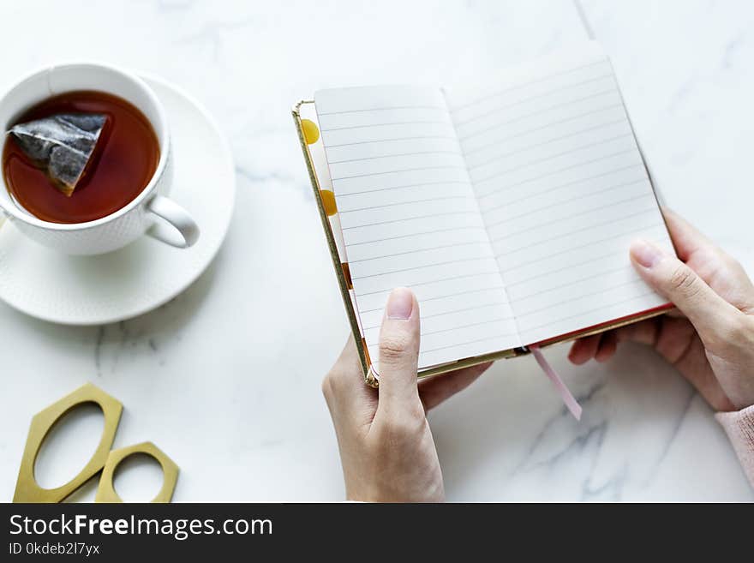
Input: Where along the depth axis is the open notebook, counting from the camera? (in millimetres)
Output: 648 millimeters
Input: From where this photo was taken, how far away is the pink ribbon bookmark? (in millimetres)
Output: 661 millimeters
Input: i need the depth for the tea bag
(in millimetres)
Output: 628 millimeters
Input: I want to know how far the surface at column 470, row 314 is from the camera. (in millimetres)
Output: 629 millimeters
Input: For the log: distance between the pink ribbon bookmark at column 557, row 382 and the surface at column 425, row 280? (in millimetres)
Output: 98 millimeters
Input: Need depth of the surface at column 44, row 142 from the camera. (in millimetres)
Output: 627 millimeters
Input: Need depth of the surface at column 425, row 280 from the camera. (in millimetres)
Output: 623 millimeters
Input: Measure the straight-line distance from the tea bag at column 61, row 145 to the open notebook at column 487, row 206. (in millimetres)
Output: 221 millimeters
